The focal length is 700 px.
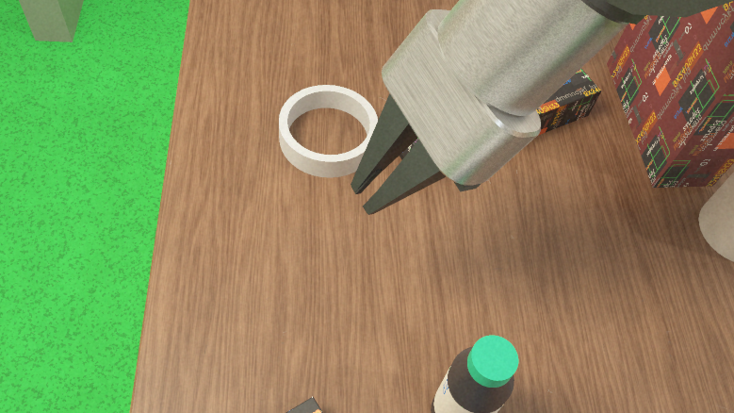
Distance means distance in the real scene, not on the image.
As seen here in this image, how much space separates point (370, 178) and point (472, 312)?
167mm

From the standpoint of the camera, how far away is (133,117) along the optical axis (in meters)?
1.775

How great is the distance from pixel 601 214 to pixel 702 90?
13.7cm

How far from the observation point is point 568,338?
569mm

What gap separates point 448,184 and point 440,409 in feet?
0.736

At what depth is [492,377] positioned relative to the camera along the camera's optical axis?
16.74 inches

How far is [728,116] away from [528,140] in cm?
28.4

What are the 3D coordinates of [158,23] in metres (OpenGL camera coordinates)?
(-0.582, 0.512, -1.966)

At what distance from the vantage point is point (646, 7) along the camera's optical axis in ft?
1.038

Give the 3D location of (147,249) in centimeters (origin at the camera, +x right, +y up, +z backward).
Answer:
(-49.4, -9.7, -157.3)

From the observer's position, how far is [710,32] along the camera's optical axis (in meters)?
0.570

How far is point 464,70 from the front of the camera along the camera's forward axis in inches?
14.63

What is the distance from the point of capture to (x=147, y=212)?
1626 mm

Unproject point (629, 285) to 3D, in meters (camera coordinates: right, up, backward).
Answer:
(0.230, -0.069, -0.602)

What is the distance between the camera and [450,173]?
1.330ft

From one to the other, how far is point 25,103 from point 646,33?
62.09 inches

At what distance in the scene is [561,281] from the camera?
1.962 feet

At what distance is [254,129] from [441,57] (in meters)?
0.303
